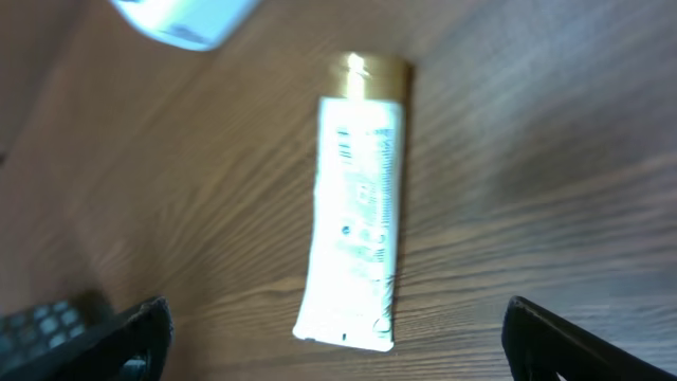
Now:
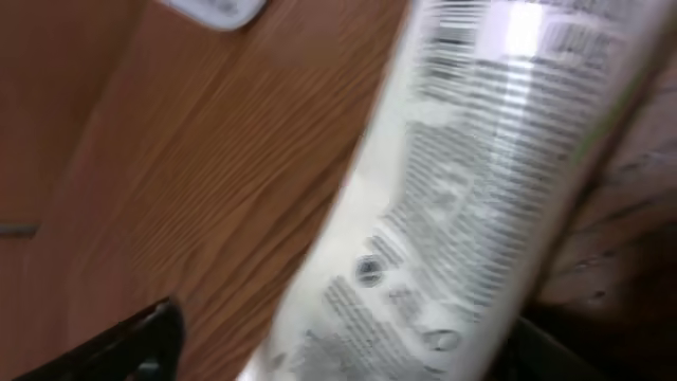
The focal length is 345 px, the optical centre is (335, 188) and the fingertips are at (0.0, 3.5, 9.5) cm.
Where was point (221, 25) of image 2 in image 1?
[188, 47]
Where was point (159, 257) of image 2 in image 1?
[165, 190]
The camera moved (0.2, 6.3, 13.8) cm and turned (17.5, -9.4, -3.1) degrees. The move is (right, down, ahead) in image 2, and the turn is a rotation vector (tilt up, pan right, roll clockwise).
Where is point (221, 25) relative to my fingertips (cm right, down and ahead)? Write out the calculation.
In image 1: (188, 47)
Lens distortion: small
Without the rotation = (188, 47) rotated by (-17.5, 9.4, 3.1) degrees = (263, 158)
Shift in y = 158 - 25 = 133 px
Pixels from centre = 158 - 188 = -30 px
Depth = (focal length * move down - pixels from centre * move ahead) / shift = (345 * 6.3 - (-30) * 13.8) / 133 = (2173.5 - (-414)) / 133 = 2587.5 / 133 = 19.5 cm
Right of the camera ~ -6.5 cm
Down from the camera ~ -9.3 cm
From the fingertips = (right, down, depth) - fingertips = (-6.5, -9.3, 19.5) - (0.0, 3.5, 9.5) = (-6.5, -12.8, 10.0) cm
If I closed now, would that point be between the fingertips? no
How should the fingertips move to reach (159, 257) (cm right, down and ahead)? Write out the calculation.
In image 1: (165, 190)
Lens distortion: small
Without the rotation = (165, 190) rotated by (-17.5, 9.4, 3.1) degrees = (222, 288)
Shift in x = 222 - 159 = 63 px
Pixels from centre = 222 - 335 = -113 px
Depth = (focal length * move right - pixels from centre * move ahead) / shift = (345 * 0.2 - (-113) * 13.8) / 63 = (69 - (-1559.4)) / 63 = 1628.4 / 63 = 25.8 cm
Right of the camera ~ -13.3 cm
Down from the camera ~ 5.2 cm
From the fingertips = (right, down, depth) - fingertips = (-13.3, 5.2, 25.8) - (0.0, 3.5, 9.5) = (-13.3, 1.7, 16.3) cm
If I closed now, would that point be between the fingertips? no
